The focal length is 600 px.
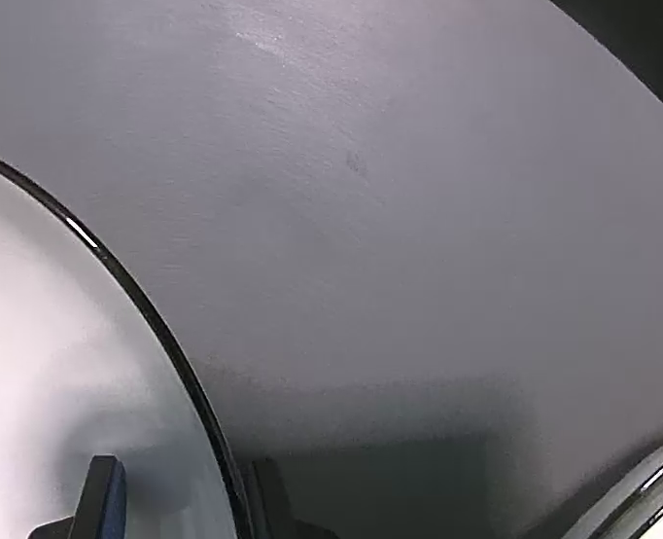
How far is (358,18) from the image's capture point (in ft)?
0.409

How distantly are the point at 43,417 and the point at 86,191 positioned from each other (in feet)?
0.165

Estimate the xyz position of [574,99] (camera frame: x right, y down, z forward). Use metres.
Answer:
(0.058, -0.039, 0.128)

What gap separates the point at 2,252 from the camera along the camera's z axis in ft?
0.336

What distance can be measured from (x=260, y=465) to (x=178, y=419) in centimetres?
2.2

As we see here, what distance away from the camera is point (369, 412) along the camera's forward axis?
0.413ft

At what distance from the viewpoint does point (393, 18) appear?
4.93 inches

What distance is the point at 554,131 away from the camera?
0.418ft

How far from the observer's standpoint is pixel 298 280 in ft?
0.408

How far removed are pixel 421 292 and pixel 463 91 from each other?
0.146 feet

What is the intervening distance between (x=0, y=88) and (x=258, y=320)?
8.1cm

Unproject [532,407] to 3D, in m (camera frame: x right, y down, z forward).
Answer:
(0.047, 0.029, 0.128)

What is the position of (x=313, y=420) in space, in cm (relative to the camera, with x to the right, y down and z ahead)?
(-0.3, 3.2, 12.5)

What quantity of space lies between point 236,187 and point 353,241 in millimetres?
27

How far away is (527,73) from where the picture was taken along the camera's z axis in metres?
0.127

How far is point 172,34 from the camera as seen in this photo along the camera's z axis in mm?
122

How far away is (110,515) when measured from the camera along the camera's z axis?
0.306ft

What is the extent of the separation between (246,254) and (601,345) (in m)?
0.084
